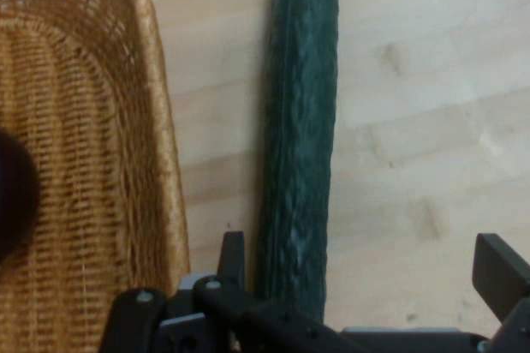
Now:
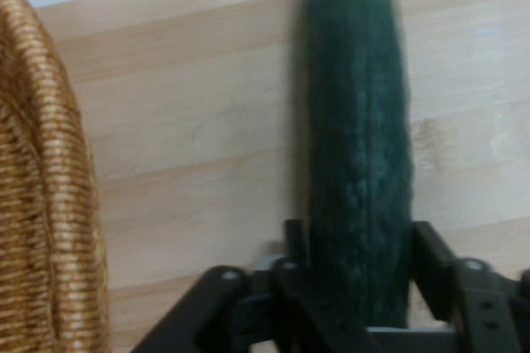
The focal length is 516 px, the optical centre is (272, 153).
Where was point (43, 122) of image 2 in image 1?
[137, 9]
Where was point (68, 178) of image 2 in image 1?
[154, 42]
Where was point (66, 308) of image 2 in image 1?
[156, 113]
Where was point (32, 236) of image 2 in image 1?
[107, 132]
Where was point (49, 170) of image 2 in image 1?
[142, 36]
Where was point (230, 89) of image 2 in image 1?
[248, 32]
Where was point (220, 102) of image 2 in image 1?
[241, 41]
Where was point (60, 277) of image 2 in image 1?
[151, 95]
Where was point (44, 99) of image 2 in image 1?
out of view
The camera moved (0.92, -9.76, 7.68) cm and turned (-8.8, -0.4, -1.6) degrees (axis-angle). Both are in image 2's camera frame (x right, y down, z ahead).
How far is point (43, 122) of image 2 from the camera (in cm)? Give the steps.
Same point in image 1: (137, 9)
Lens distortion: small
Corrected for the turn = (137, 9) rotated by (8.8, 0.4, 1.6) degrees = (139, -85)
Parallax in y = -85 - 122 = -207 px
Pixels from centre = -85 - 153 = -238 px
Depth = (focal length × move down - pixels from centre × move ahead) / parallax = (516 × (-9.76) - (-238) × 7.68) / (-207) = (-5036.16 - (-1827.84)) / (-207) = -3208.32 / (-207) = 15.5 cm
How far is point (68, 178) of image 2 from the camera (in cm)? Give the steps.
Same point in image 1: (154, 42)
Lens distortion: small
Corrected for the turn = (154, 42) rotated by (8.8, 0.4, 1.6) degrees = (157, -48)
Parallax in y = -48 - 178 = -226 px
Pixels from centre = -48 - 153 = -201 px
Depth = (focal length × move down - pixels from centre × move ahead) / parallax = (516 × (-9.76) - (-201) × 7.68) / (-226) = (-5036.16 - (-1543.68)) / (-226) = -3492.48 / (-226) = 15.5 cm
